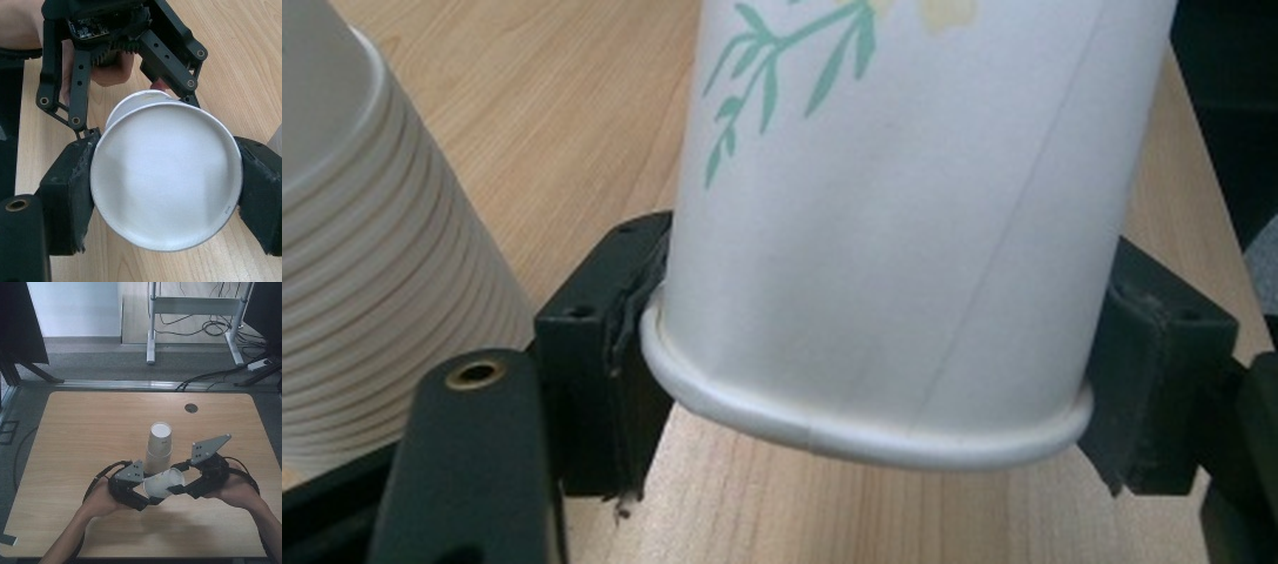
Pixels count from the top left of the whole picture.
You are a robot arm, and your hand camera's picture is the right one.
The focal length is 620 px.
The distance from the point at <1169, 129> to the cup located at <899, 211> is 267 millimeters.
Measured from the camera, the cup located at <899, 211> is 58 millimeters away.
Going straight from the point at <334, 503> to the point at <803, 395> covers 48 millimeters.
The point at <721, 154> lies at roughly 63 millimeters from the camera.
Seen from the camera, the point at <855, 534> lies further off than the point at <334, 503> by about 100 millimeters.
